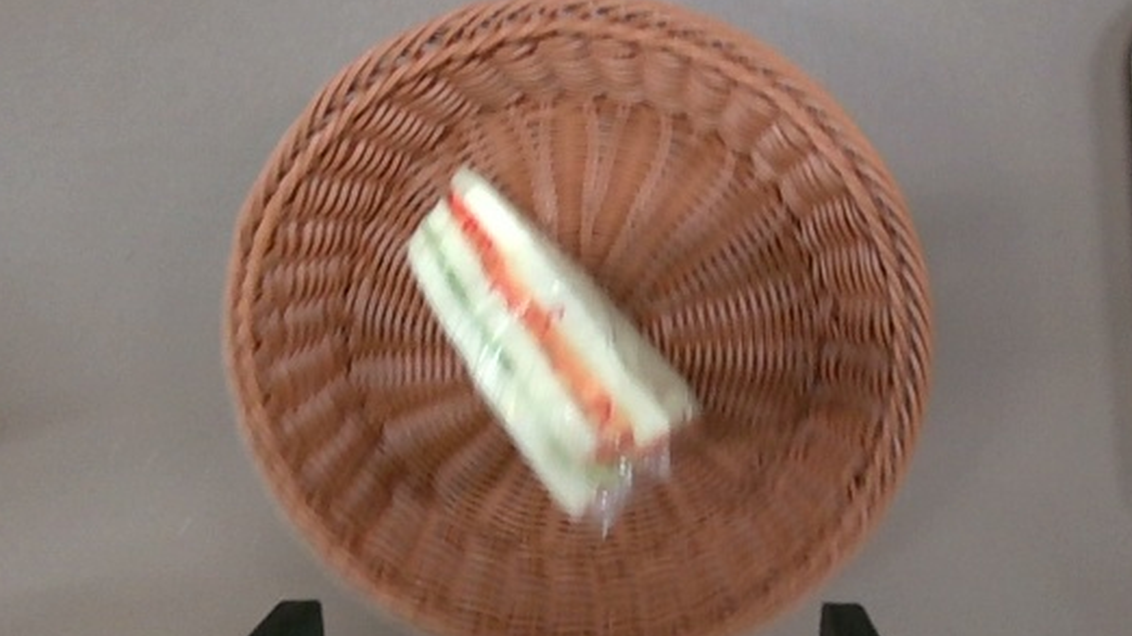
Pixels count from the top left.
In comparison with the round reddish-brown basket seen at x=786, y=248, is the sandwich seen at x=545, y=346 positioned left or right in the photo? Left.
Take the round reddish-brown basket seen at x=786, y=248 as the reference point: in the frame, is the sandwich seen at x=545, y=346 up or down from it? Down.
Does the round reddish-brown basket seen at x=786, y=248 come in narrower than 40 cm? Yep.
